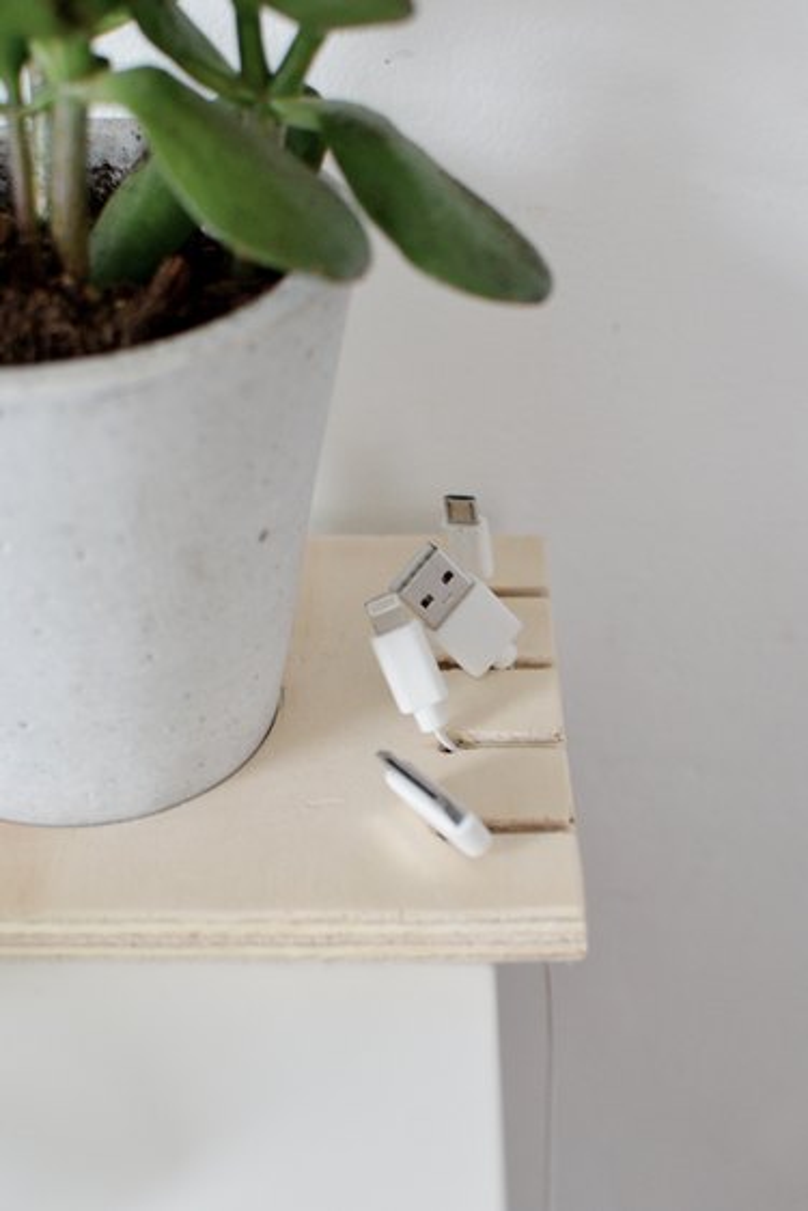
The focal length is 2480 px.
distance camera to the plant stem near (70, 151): 409 millimetres.
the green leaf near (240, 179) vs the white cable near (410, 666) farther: The white cable.
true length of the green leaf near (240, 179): 48 millimetres.
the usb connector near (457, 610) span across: 14 millimetres.
